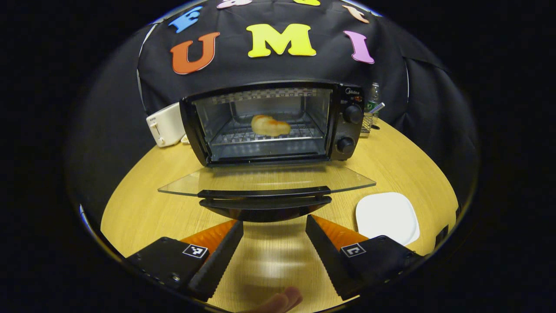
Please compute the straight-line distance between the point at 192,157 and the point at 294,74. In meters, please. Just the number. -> 0.568
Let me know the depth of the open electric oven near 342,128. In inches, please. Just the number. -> 8.5
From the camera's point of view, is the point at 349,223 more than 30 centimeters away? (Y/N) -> N
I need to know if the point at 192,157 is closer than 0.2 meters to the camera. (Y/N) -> N
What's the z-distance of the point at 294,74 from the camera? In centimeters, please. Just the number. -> 51.5
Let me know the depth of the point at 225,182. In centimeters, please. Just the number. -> 26.0
